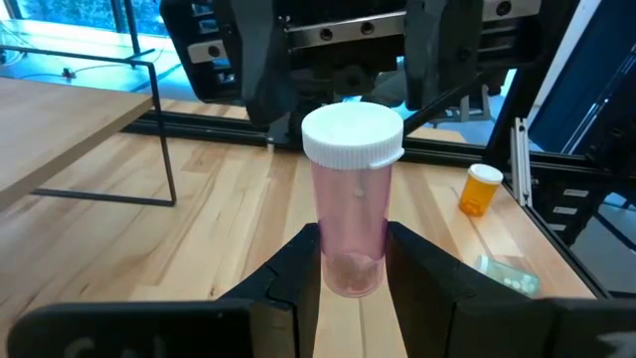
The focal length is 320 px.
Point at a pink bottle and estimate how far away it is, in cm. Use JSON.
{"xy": [352, 129], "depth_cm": 8.2}
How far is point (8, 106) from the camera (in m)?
0.281
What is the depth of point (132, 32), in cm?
372.1
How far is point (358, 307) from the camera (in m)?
0.318
